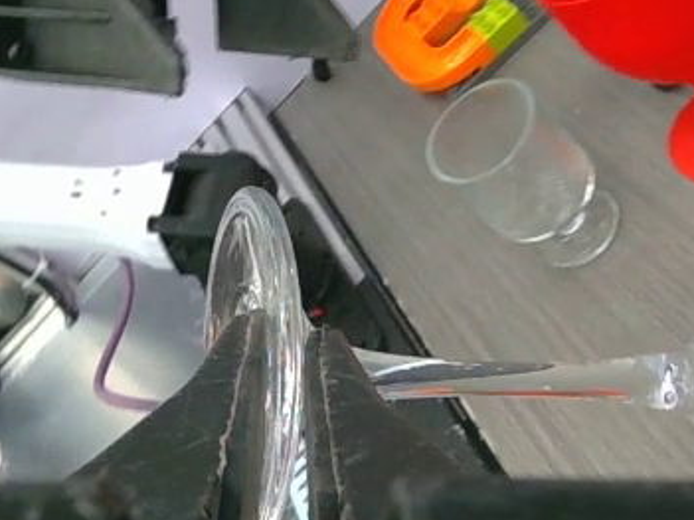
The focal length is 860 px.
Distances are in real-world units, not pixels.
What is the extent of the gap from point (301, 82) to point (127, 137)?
193mm

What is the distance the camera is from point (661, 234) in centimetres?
49.9

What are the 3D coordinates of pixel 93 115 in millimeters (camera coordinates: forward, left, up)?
(858, 260, 148)

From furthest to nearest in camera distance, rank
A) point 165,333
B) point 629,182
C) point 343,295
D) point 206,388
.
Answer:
point 165,333 > point 343,295 > point 629,182 > point 206,388

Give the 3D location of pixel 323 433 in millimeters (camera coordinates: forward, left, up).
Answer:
(94, 3, -19)

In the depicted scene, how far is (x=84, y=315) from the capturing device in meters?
0.900

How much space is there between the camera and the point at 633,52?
0.410 m

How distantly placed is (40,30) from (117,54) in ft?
0.119

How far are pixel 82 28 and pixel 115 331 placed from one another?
1.892ft

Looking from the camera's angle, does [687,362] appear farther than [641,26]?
No

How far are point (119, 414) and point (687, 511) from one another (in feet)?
2.542

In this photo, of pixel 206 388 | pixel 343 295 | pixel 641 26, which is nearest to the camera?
pixel 206 388

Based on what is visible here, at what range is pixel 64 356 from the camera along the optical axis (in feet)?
2.894

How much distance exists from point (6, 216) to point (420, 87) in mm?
326

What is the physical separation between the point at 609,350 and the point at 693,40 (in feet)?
0.570

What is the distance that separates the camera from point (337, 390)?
107mm

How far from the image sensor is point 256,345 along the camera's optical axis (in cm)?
12.6

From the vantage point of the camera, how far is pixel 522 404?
0.505 meters

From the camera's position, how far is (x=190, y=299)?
0.781m

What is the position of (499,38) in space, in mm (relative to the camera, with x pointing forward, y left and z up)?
(642, -113, 166)

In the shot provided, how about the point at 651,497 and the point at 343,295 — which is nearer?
the point at 651,497

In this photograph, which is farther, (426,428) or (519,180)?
(426,428)

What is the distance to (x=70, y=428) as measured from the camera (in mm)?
810
